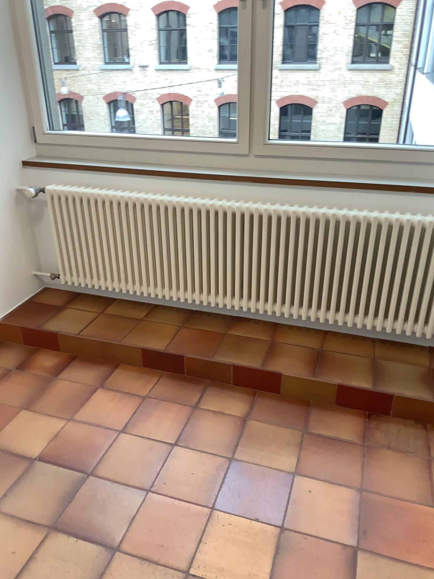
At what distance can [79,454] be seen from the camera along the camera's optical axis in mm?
1947

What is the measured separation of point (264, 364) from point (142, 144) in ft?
4.50

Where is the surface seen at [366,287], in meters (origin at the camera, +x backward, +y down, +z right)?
(-2.39, 0.02, 0.75)

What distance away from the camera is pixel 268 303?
101 inches

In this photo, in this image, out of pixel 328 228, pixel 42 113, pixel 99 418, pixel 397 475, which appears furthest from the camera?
pixel 42 113

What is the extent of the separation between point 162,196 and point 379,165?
1080 mm

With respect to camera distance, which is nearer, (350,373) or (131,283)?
(350,373)

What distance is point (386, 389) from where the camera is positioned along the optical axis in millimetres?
2139

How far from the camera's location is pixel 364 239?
231cm

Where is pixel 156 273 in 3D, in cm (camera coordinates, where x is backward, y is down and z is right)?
(-270, -5, -34)

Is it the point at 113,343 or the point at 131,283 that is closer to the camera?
the point at 113,343

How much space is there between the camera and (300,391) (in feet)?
7.38

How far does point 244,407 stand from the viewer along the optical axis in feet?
7.29

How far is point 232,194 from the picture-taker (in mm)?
2430

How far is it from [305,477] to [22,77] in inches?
98.7

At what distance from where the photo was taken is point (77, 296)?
2998 millimetres

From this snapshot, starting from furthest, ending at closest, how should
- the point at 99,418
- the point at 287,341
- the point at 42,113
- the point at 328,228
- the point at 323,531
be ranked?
the point at 42,113 → the point at 287,341 → the point at 328,228 → the point at 99,418 → the point at 323,531

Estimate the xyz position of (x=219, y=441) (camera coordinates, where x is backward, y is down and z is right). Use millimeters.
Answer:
(-2027, 667, 13)

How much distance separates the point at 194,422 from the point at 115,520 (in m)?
0.56

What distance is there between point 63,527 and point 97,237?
153 centimetres

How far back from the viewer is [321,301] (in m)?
2.48

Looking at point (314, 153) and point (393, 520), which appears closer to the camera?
point (393, 520)

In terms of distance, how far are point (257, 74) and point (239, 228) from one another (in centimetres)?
73
